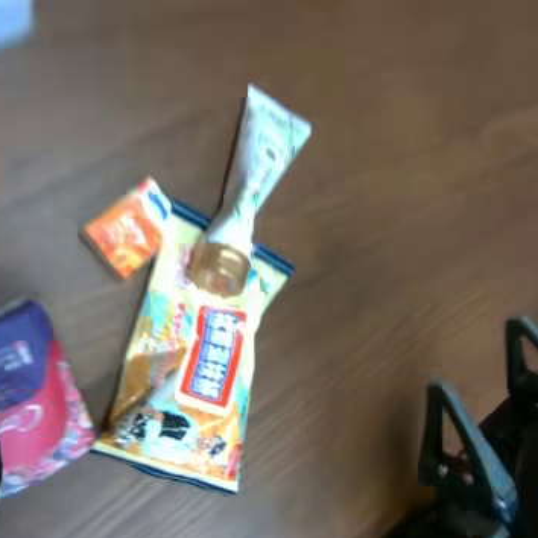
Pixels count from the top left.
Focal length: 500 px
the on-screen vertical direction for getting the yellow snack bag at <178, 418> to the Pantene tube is up
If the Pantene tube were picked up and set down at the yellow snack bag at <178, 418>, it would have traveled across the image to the left.
